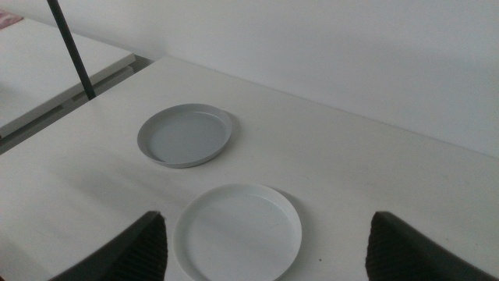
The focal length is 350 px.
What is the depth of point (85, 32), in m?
1.127
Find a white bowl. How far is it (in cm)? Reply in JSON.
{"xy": [237, 231], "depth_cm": 52.2}
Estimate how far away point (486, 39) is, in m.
0.513
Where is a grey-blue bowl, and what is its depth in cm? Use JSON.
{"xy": [185, 134], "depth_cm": 70.8}
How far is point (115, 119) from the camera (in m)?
0.767
